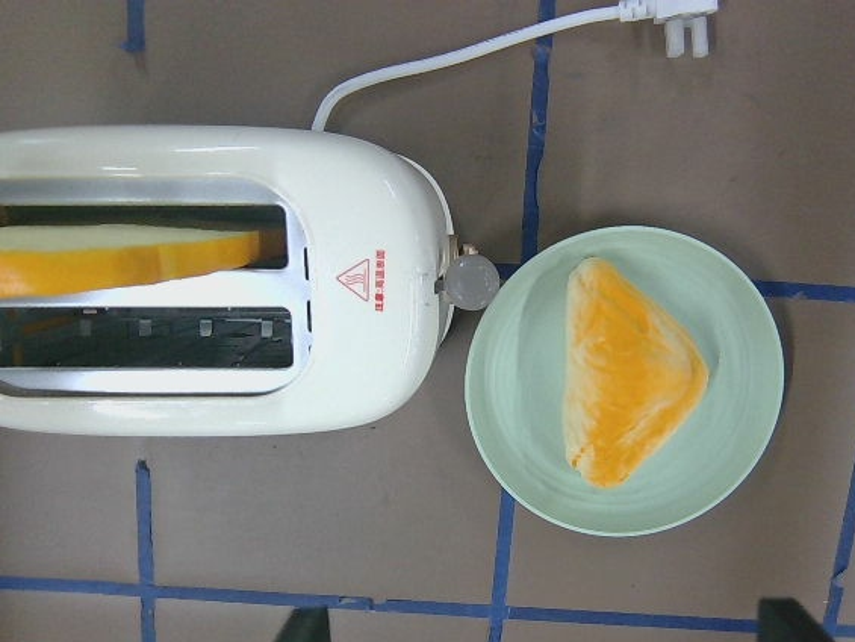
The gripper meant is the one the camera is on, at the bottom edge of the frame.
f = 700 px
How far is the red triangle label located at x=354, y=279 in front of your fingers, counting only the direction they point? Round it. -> 13 cm.
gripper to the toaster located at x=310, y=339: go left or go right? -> Left.
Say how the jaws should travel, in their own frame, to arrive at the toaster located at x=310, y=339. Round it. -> 9 cm to the left, then 5 cm up, then 14 cm forward.
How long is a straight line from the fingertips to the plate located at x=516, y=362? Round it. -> 29 cm.
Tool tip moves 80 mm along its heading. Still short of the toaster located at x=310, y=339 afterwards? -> Yes.
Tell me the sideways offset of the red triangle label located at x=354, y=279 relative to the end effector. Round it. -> 7 cm to the left.
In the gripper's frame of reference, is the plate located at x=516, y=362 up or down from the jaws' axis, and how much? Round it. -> 3 cm up.
